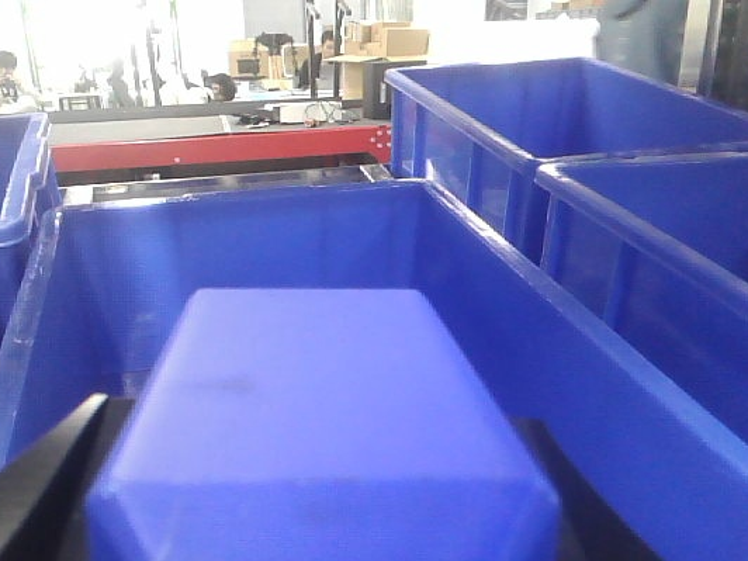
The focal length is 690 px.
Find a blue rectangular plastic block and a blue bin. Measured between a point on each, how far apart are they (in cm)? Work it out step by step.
Blue rectangular plastic block: pixel (317, 471), depth ≈ 7.1 cm
Blue bin: pixel (113, 274), depth ≈ 63.6 cm
Offset in the image plane ≈ 17.7 cm
Depth offset = 63.6 - 7.1 = 56.5 cm
Straight-line distance = sqrt(offset in the image plane^2 + depth offset^2) = sqrt(17.7^2 + 56.5^2) = 59.2 cm
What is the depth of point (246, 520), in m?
0.066
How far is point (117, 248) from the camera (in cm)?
62.7
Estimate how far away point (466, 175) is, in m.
0.879
